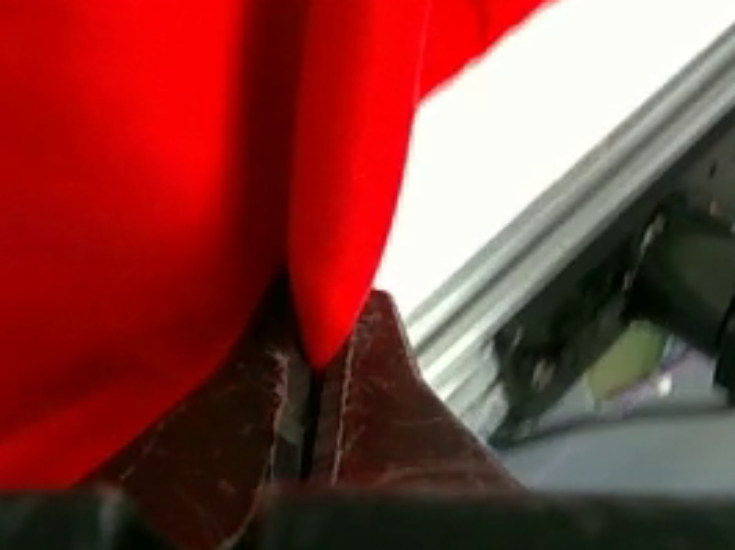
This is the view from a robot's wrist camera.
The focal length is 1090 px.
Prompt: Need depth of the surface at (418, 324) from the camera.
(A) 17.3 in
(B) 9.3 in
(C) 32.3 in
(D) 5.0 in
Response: (A) 17.3 in

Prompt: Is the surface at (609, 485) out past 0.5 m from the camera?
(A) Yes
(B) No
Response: (A) Yes

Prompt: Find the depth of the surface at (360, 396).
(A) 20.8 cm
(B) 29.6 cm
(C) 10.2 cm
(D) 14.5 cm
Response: (C) 10.2 cm

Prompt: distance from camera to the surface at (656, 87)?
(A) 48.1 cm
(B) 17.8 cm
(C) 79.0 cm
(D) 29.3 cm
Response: (A) 48.1 cm

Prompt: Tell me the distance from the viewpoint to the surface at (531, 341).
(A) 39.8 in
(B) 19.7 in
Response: (B) 19.7 in

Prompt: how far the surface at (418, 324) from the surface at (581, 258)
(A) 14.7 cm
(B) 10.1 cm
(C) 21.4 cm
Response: (B) 10.1 cm

